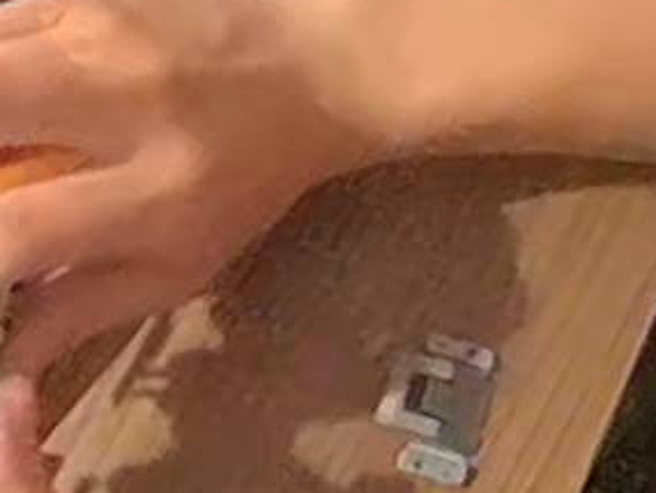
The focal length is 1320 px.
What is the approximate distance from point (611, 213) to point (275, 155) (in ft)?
0.39

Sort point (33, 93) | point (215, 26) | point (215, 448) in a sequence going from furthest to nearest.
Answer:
point (215, 448), point (215, 26), point (33, 93)

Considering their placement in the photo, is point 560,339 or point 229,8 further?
point 560,339

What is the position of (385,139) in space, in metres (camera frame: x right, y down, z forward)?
(0.015, -0.028, 0.349)

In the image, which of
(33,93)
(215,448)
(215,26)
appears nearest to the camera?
(33,93)

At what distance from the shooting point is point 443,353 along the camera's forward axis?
0.37 metres

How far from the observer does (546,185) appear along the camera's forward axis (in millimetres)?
390

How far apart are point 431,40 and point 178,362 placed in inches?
4.44

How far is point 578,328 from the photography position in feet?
1.26

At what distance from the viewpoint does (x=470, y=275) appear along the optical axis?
1.256 ft

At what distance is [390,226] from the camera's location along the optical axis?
0.38 metres

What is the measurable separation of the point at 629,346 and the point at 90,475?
0.16 meters

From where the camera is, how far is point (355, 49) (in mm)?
346

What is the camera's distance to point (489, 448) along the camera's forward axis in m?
0.37

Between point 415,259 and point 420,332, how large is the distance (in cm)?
2.2

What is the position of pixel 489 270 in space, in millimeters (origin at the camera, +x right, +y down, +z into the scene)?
(47, 7, 384)

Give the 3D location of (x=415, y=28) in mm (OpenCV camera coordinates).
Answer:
(23, -59, 354)

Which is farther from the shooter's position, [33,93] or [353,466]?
[353,466]

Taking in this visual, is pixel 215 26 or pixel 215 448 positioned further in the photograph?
pixel 215 448

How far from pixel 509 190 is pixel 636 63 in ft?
0.17

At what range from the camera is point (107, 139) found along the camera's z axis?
0.929 feet

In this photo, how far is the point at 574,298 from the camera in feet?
1.26

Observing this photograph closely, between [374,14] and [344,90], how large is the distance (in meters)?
0.02
